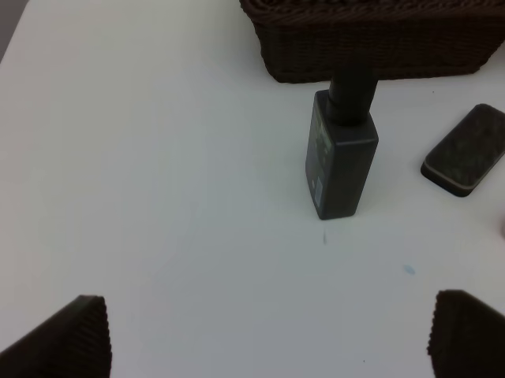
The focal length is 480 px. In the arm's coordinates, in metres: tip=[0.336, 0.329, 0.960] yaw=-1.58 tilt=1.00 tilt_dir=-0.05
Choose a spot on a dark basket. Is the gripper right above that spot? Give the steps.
Dark basket: pixel (371, 39)
Spot straight below the gripper: below the image
Gap right in the image ≈ 0.121 m
Gap up in the image ≈ 0.336 m
Image right, in the arm's axes = (cos(yaw), sin(yaw)) = (cos(-1.58), sin(-1.58)) = (-0.009, -1.000)
Image up, in the arm's axes = (-sin(yaw), cos(yaw)) = (1.000, -0.009)
Move = gap right × image right + gap up × image up = 0.121 × (-0.009, -1.000) + 0.336 × (1.000, -0.009) = (0.335, -0.124) m
Goal = tip + move = (0.336, 0.329) + (0.335, -0.124) = (0.671, 0.205) m
Distance to move = √(0.335² + (-0.124)²) = 0.357 m
Lined up (within 0.02 m)? 0.357 ≥ 0.02, so no
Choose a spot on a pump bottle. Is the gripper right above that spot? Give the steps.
Pump bottle: pixel (341, 161)
Spot straight below the gripper: below the image
Gap right in the image ≈ 0.069 m
Gap up in the image ≈ 0.170 m
Image right, in the arm's axes = (cos(yaw), sin(yaw)) = (cos(-1.58), sin(-1.58)) = (-0.009, -1.000)
Image up, in the arm's axes = (-sin(yaw), cos(yaw)) = (1.000, -0.009)
Move = gap right × image right + gap up × image up = 0.069 × (-0.009, -1.000) + 0.170 × (1.000, -0.009) = (0.169, -0.071) m
Goal = tip + move = (0.336, 0.329) + (0.169, -0.071) = (0.505, 0.258) m
Distance to move = √(0.169² + (-0.071)²) = 0.183 m
Lined up (within 0.02 m)? 0.183 ≥ 0.02, so no
